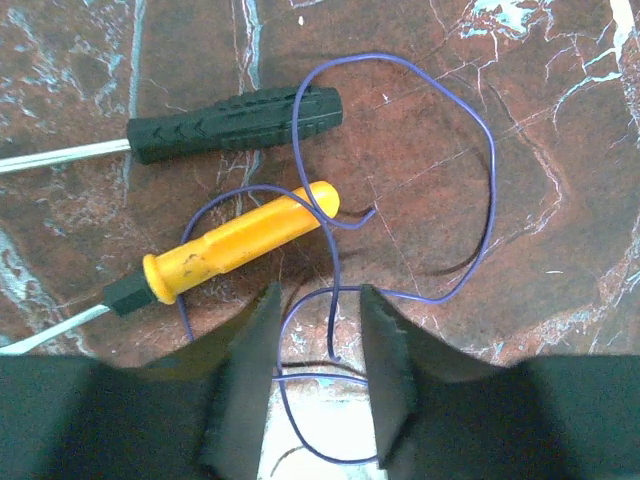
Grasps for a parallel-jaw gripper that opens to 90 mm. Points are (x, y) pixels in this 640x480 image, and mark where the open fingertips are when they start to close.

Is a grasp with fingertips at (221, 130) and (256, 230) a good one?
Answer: No

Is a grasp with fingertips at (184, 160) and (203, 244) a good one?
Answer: No

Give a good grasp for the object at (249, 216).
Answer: [[203, 72], [272, 280]]

